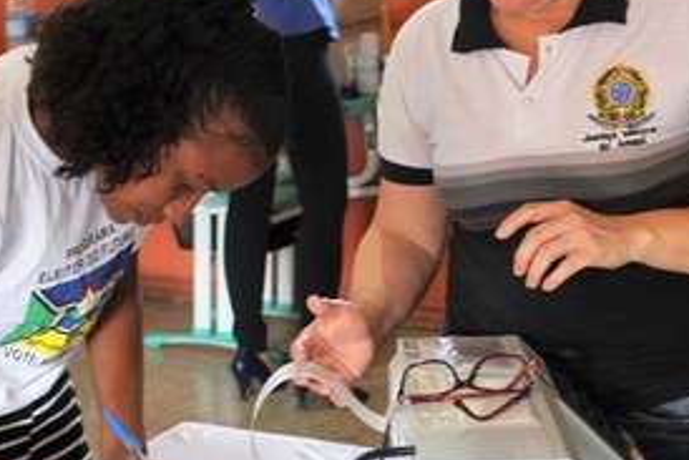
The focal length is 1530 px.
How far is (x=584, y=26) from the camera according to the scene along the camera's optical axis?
4.69ft

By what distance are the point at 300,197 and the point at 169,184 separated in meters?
2.25

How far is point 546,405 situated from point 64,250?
0.49 m

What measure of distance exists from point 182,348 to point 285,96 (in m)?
2.88

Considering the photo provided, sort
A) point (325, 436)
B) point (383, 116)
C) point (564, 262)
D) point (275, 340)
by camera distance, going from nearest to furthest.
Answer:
point (564, 262), point (383, 116), point (325, 436), point (275, 340)

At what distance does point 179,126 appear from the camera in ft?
4.32

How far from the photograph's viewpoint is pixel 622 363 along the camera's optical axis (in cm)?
149

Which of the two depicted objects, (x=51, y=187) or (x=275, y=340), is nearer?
(x=51, y=187)

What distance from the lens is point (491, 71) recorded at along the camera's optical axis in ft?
4.86

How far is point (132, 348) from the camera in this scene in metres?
1.76

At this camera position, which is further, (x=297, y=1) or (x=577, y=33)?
(x=297, y=1)

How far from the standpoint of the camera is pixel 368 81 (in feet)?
12.9

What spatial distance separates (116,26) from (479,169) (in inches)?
14.9

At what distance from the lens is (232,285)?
3.70 meters

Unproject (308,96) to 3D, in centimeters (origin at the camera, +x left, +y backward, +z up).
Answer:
(8, -354, 30)

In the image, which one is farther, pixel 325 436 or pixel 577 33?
pixel 325 436

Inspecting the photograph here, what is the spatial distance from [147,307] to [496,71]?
3.26 m

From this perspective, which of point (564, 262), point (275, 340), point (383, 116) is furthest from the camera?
point (275, 340)

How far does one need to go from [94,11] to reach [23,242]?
0.22 metres

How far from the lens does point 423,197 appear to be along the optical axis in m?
1.60

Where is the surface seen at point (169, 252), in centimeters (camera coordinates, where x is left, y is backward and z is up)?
(52, -468, -7)

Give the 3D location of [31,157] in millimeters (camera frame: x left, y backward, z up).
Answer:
(276, -1392, 64)

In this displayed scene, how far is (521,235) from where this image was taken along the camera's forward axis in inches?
58.3
